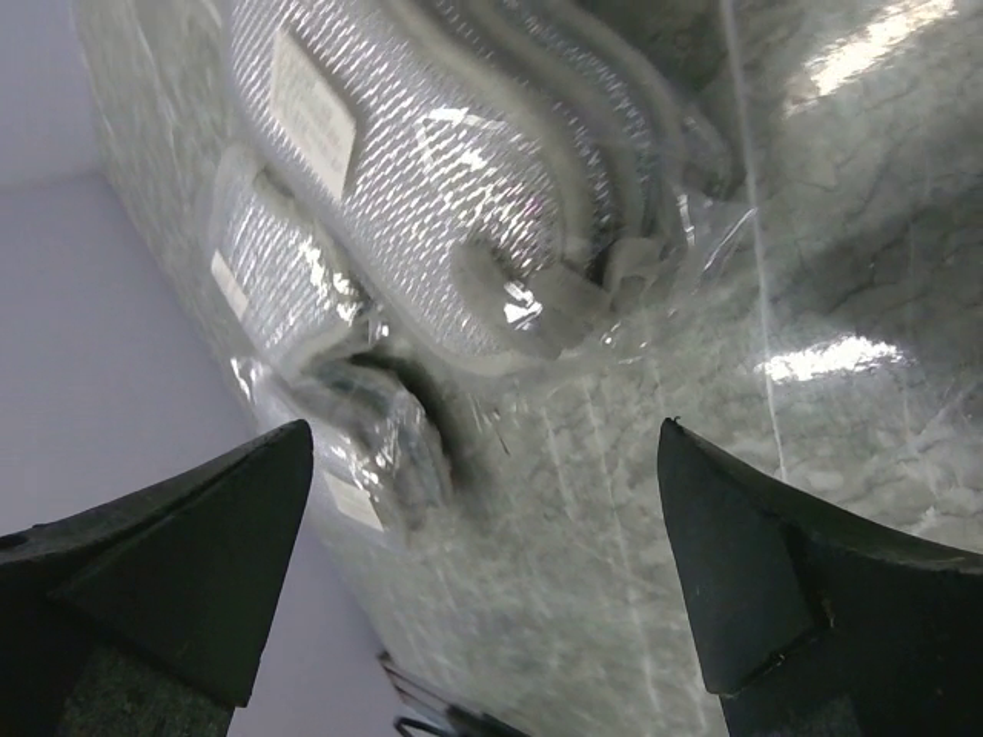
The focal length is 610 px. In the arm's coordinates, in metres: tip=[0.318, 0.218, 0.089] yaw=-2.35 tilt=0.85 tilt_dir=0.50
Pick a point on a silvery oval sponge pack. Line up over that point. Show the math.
Silvery oval sponge pack: at (295, 295)
Where the gripper would land: (667, 324)
Offset right in the image ~ -0.142 m
Offset up in the image ~ -0.027 m (measured parallel to the ground, though from here the point appears above the landing spot)
Image right, in the arm's axes = (cos(yaw), sin(yaw)) = (cos(-2.35), sin(-2.35)) = (-0.703, -0.711)
Image up, in the arm's axes = (-sin(yaw), cos(yaw)) = (0.711, -0.703)
Move = offset right * image right + offset up * image up = -0.142 * (-0.703, -0.711) + (-0.027) * (0.711, -0.703) = (0.081, 0.120) m
Goal = tip + move = (0.318, 0.218) + (0.081, 0.120) = (0.399, 0.338) m
Distance to move = sqrt(0.081**2 + 0.120**2) = 0.145 m
Lined up already (within 0.02 m)? 0.145 >= 0.02, so no
